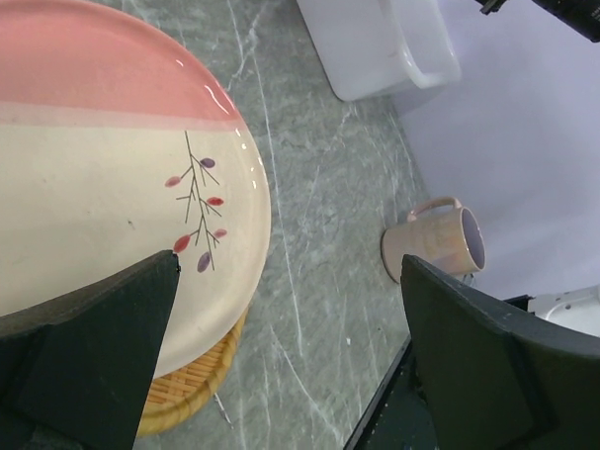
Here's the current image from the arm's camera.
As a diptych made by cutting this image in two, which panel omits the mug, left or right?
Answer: left
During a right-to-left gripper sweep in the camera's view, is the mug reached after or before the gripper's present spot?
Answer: before
